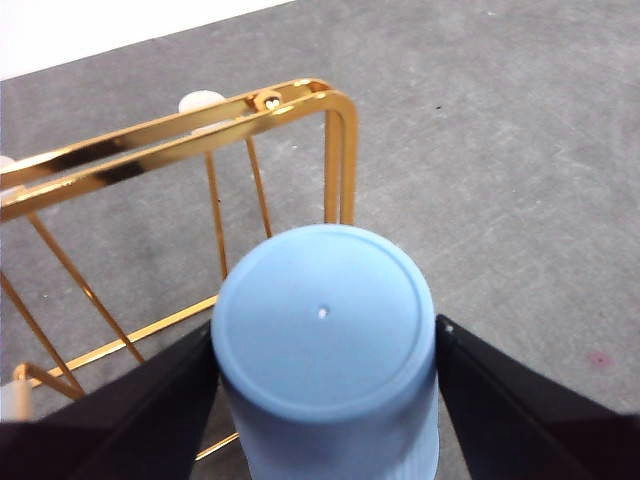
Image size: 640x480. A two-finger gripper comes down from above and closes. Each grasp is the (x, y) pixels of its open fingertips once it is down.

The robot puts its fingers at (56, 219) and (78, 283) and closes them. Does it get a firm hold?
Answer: Yes

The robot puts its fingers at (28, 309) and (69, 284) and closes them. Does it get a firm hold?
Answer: No

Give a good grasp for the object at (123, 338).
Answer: [[44, 286], [95, 250]]

